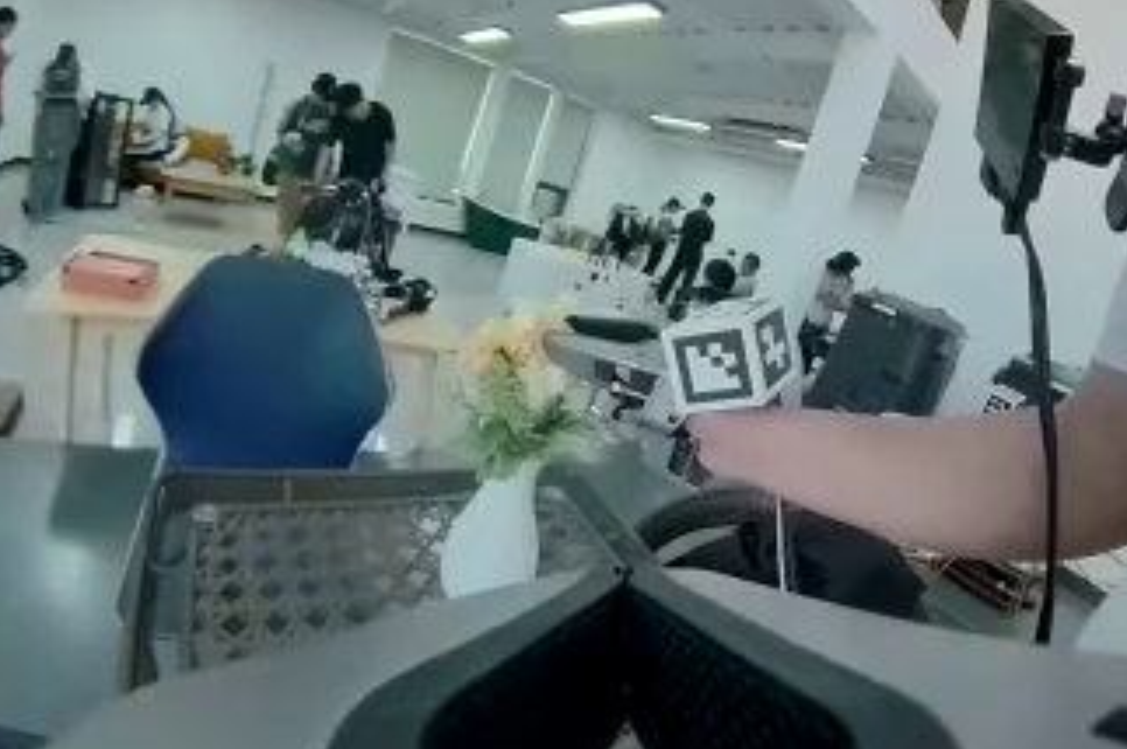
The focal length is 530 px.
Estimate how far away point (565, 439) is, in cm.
47.2
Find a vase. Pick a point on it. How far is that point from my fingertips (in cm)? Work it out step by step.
Where the fingertips would meet: at (647, 554), depth ≈ 11.0 cm
Vase: at (488, 537), depth ≈ 50.1 cm
Ahead = object depth − fingertip depth = 50.1 − 11.0 = 39.1 cm
Right of the fingertips ≈ -13.1 cm
Down from the fingertips ≈ 17.4 cm
Straight-line distance = √(ahead² + right² + down²) = √(39.1² + (-13.1)² + 17.4²) = 44.8 cm
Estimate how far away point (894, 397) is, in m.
2.447
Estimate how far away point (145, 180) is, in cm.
425.2
